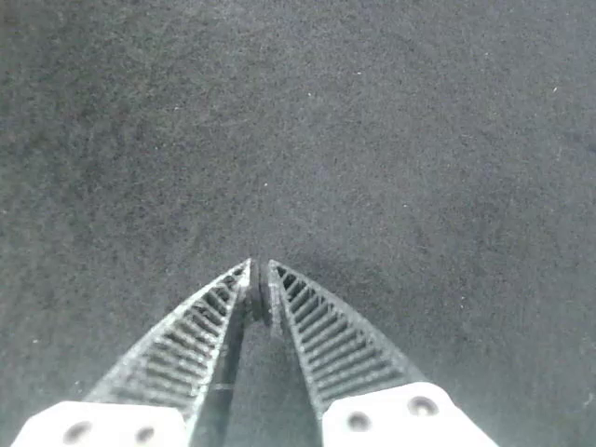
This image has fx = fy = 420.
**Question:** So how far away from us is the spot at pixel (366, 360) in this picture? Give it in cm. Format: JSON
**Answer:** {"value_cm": 9.3}

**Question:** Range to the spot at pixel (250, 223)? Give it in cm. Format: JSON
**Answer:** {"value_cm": 15.6}

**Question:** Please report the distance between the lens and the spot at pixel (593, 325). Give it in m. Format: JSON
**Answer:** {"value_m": 0.176}

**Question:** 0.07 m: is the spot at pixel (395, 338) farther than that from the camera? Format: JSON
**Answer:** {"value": true}

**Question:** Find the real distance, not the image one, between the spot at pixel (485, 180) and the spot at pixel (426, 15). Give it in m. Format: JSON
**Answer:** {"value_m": 0.078}

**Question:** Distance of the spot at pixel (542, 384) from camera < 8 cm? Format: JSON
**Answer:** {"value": false}

